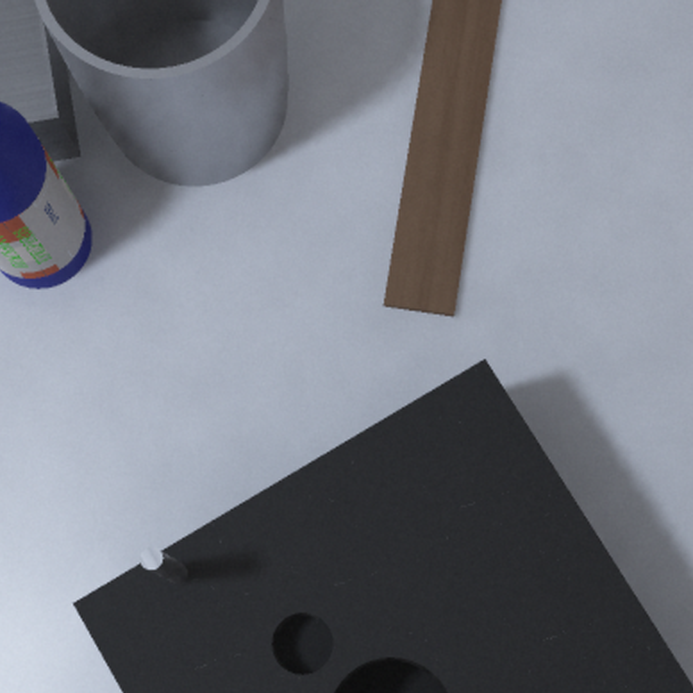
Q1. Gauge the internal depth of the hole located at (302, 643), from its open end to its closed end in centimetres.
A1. 1.7

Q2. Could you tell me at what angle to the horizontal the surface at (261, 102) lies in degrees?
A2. 88

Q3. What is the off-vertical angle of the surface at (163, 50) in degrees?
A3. 90

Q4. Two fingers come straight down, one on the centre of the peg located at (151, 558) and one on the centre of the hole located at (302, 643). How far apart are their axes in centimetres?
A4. 5.0

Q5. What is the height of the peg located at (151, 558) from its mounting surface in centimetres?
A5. 5.5

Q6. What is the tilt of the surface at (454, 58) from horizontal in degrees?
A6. 0

